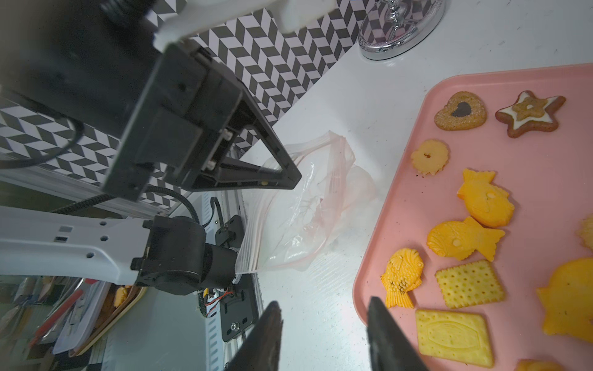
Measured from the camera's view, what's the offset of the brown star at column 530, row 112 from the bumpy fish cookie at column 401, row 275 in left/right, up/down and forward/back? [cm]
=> Right by 13.3 cm / up by 16.1 cm / back by 0.5 cm
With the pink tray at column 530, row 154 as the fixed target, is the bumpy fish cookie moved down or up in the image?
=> Up
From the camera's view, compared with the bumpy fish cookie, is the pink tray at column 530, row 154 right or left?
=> Right
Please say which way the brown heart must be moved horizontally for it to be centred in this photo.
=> Left
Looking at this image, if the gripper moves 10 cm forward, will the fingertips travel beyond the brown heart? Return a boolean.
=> False
